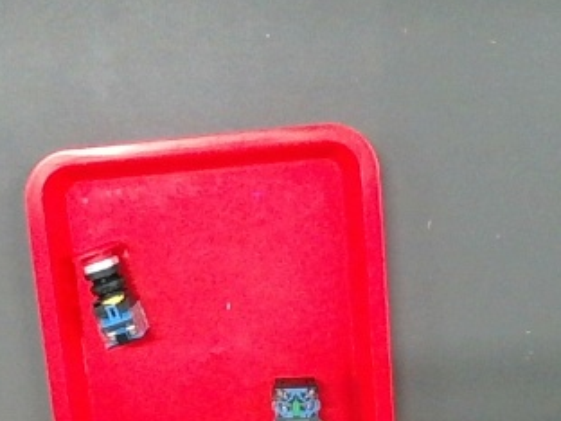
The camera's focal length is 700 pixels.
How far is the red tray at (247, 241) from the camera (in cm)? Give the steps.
Real size ≈ 26.6 cm
Edges: (46, 365), (386, 332)
Size in pixels = √((386 − 46)² + (365 − 332)²) = 342 px
Distance = focal length × real size / size in pixels = 700 × 26.6 / 342 = 54.4 cm
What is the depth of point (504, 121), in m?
0.527
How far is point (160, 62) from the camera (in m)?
0.535
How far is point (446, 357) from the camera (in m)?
0.556
